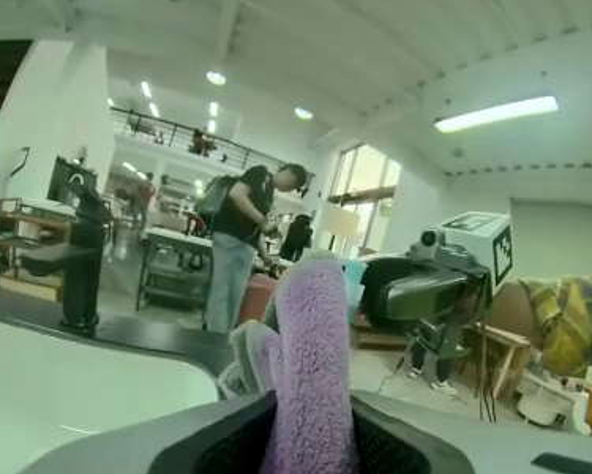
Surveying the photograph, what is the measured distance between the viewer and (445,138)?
2.904 meters

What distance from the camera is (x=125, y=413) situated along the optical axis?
0.180 m

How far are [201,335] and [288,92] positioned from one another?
123.94 inches

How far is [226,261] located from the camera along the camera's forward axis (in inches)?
64.67

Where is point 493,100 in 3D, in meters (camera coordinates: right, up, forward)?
(1.942, 1.447, 1.872)

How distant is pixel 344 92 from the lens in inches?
110.17

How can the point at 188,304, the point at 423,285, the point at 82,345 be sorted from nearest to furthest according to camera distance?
the point at 423,285 < the point at 82,345 < the point at 188,304

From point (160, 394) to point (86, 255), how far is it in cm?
21.7

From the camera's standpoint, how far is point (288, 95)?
2843 mm

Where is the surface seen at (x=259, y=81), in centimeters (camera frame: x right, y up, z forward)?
(-43.3, 188.7, 268.4)

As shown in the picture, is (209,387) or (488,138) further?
(488,138)

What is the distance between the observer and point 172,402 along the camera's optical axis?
0.221 m

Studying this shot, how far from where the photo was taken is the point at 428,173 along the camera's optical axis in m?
3.734

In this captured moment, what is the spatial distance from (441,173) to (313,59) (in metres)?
2.839

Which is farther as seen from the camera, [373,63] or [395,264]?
[373,63]

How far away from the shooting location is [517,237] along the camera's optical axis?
2.719 m

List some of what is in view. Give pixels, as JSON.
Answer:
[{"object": "fuzzy purple cloth", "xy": [316, 422]}]

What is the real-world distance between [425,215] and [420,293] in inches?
182.86
